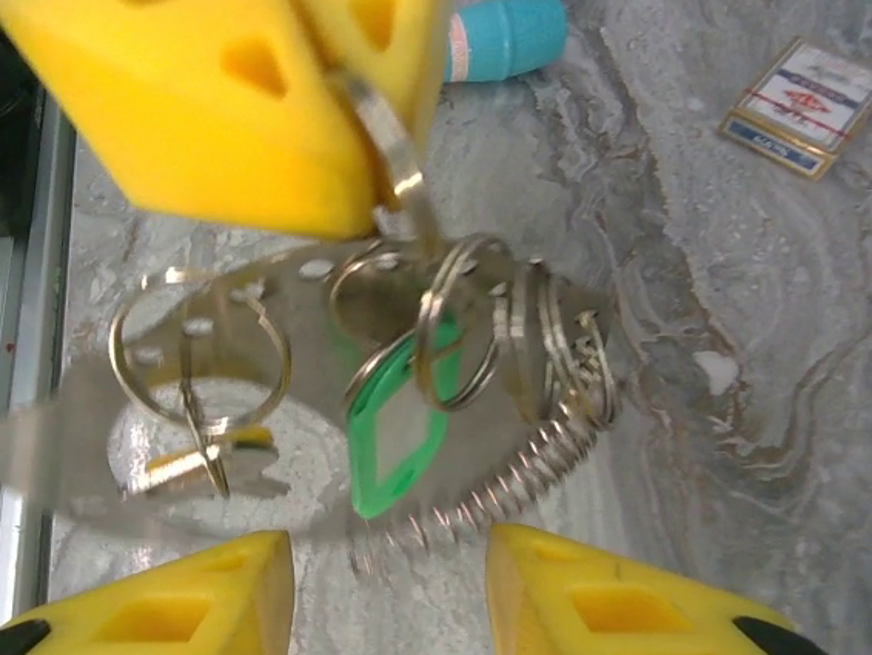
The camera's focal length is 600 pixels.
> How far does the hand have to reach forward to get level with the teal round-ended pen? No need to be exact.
The remaining forward travel before the fingers are even with the teal round-ended pen is 12 inches.
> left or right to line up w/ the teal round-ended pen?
In the photo, the teal round-ended pen is found to the right of the gripper.
